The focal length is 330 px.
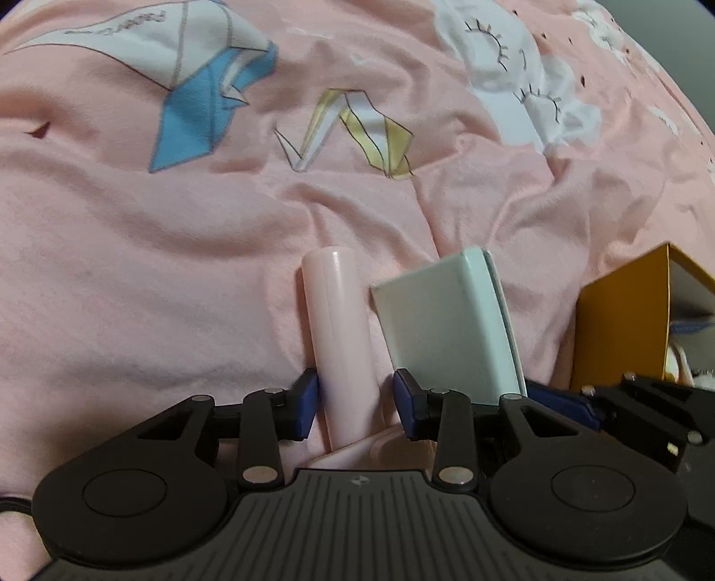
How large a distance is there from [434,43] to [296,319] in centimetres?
24.4

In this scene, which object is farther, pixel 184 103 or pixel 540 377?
pixel 540 377

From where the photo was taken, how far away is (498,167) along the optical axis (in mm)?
211

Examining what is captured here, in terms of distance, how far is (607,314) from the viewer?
19.4 centimetres

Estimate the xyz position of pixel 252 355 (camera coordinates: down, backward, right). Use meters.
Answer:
(0.023, -0.133, -0.045)

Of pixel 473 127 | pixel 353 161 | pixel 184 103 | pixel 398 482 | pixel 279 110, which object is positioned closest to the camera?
pixel 398 482

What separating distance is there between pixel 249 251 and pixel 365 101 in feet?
0.419

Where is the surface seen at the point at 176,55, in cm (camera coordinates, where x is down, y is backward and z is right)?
(-10.6, -9.9, -7.9)

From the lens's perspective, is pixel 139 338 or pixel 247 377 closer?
pixel 139 338

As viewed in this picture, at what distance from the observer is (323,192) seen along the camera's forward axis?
17.6 centimetres

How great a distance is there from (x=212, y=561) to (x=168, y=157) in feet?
0.472

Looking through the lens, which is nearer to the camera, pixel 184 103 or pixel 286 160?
pixel 184 103

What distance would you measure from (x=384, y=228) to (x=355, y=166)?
50 mm

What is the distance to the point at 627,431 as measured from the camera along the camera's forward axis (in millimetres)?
104

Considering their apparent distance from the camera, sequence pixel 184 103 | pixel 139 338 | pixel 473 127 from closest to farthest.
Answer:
1. pixel 139 338
2. pixel 184 103
3. pixel 473 127

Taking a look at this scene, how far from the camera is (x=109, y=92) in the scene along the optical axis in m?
0.084

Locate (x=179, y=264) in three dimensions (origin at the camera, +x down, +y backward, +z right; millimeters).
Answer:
(-13, -111, -66)

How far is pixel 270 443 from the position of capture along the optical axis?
73 millimetres

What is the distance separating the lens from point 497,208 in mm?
205

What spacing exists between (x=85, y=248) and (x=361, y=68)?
188 mm

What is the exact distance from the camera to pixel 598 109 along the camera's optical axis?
0.820 feet

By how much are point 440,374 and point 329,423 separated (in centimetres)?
5.2

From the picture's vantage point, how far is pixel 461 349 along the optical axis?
0.438 feet
